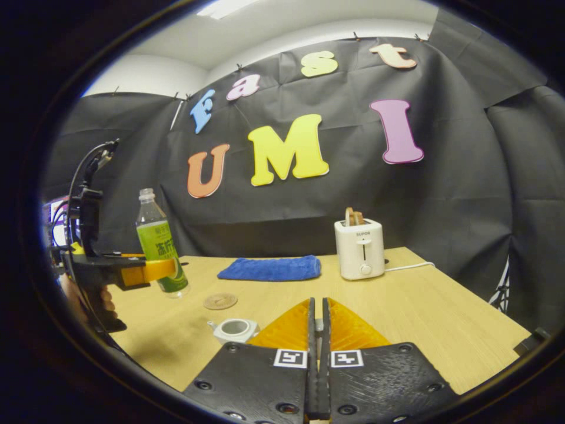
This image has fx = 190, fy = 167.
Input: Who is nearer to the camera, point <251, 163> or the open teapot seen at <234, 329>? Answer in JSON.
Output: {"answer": "open teapot seen at <234, 329>"}
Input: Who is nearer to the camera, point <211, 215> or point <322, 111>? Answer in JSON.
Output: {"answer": "point <322, 111>"}
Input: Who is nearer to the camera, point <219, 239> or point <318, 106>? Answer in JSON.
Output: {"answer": "point <318, 106>"}
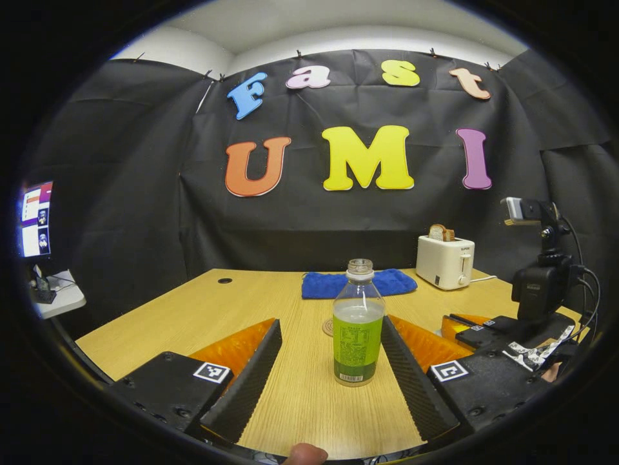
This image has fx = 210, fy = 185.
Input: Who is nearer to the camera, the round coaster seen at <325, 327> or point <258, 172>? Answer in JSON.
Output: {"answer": "round coaster seen at <325, 327>"}
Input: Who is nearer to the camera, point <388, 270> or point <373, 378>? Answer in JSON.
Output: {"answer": "point <373, 378>"}
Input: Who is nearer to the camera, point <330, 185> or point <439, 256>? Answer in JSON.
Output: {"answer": "point <439, 256>"}
